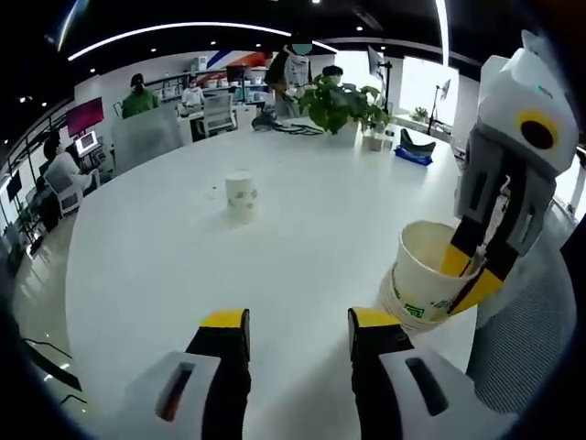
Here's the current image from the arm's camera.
In the picture, is the paper cup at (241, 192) further left or further right than the potted plant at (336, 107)?
Answer: left
Thinking about the potted plant, would the paper cup need to go farther away from the camera or closer to the camera to end up in the same spot?
Answer: farther
With respect to the image's vertical axis, is the potted plant displaced down or up from the paper cup?
Answer: up
